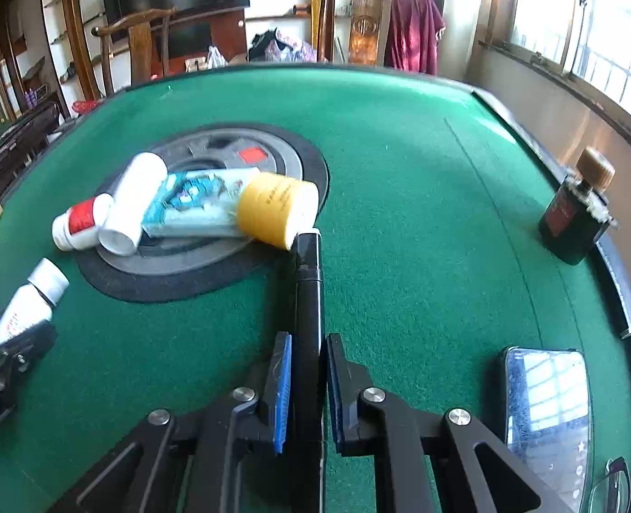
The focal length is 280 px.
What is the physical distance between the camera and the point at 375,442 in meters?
0.064

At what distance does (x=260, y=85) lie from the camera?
394 millimetres

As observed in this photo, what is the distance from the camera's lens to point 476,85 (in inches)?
52.15

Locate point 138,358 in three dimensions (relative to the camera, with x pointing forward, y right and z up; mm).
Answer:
(125, -97, -55)

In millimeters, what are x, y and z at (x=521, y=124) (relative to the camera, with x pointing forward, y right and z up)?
(358, 364, 237)

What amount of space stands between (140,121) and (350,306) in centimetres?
41.4

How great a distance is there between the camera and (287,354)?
103 millimetres

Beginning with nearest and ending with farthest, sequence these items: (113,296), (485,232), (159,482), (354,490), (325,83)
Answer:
(159,482), (354,490), (113,296), (485,232), (325,83)

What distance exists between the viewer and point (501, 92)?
1130mm

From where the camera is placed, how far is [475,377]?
0.122 metres

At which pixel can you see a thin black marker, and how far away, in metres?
(309, 323), 0.123 metres

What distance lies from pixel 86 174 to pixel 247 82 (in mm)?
305

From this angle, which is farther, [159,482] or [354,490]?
[354,490]

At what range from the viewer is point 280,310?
147 mm

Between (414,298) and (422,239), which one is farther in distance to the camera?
(422,239)

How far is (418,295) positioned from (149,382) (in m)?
0.157

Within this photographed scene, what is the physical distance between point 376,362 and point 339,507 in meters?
0.074

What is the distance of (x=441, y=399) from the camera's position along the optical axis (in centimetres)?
11.5
